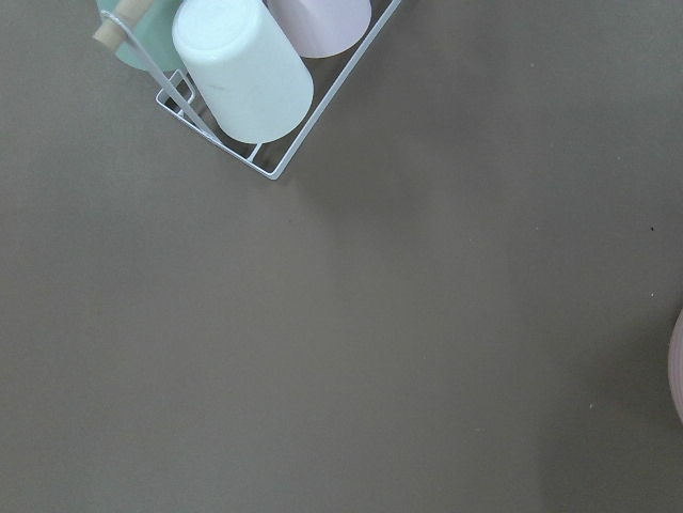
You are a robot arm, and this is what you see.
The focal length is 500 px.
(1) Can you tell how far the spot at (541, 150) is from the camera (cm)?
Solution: 42.1 centimetres
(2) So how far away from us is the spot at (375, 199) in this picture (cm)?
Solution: 42.7 centimetres
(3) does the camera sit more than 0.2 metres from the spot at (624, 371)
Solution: yes
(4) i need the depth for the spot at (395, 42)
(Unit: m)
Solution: 0.446 metres
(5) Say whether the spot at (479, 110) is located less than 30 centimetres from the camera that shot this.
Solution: no
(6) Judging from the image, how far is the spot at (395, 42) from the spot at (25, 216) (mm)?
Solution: 371 millimetres
